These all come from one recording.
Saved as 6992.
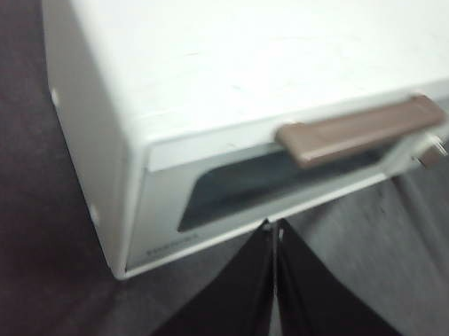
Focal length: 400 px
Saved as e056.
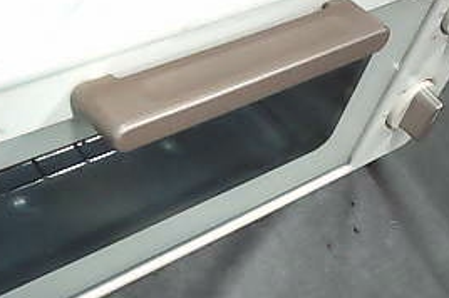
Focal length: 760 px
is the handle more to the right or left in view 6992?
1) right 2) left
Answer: 1
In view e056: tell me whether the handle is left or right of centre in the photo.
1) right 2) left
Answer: 2
